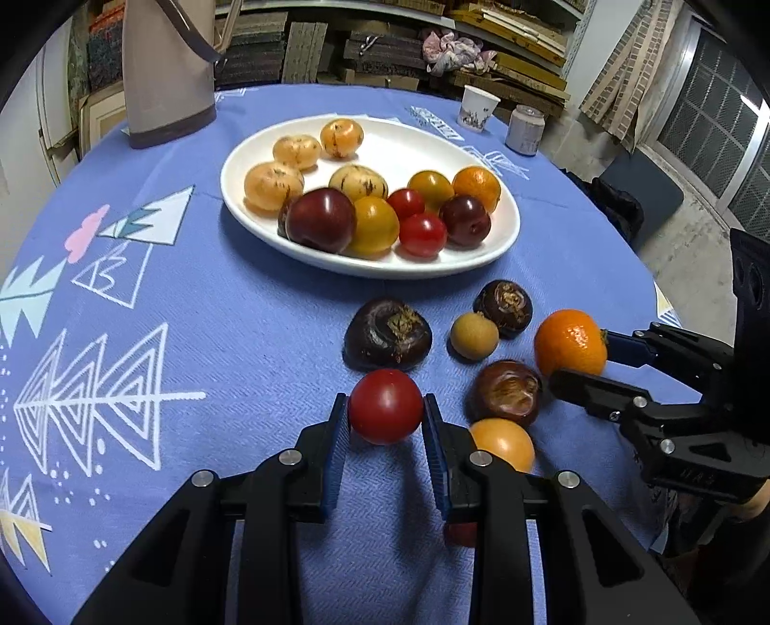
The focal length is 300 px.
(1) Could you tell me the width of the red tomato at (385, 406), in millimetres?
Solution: 29 millimetres
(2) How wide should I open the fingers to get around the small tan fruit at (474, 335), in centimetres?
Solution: 2.9 centimetres
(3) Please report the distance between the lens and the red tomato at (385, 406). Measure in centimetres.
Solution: 10.7 centimetres
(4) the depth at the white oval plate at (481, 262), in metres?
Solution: 0.174 metres
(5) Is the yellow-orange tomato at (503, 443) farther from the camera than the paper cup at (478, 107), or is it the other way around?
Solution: the paper cup
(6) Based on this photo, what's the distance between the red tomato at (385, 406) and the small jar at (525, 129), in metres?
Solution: 0.541 metres
